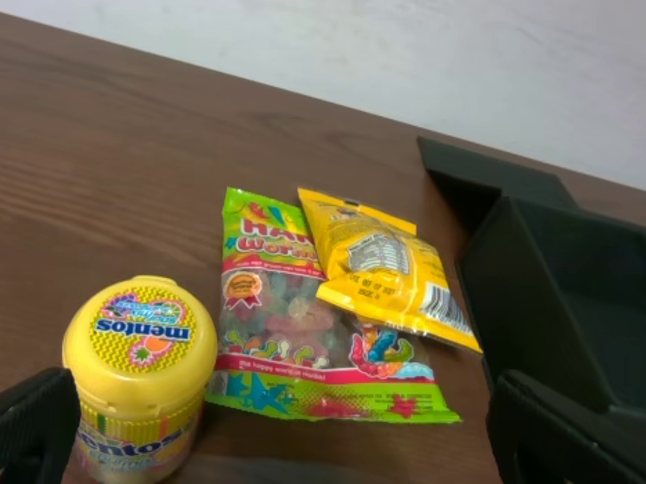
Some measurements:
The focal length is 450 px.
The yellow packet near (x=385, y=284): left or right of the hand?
right
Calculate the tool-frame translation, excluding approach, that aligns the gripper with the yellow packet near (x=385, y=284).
right: 6.3 cm, then down: 7.5 cm
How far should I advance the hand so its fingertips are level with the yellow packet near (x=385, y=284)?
approximately 16.2 cm
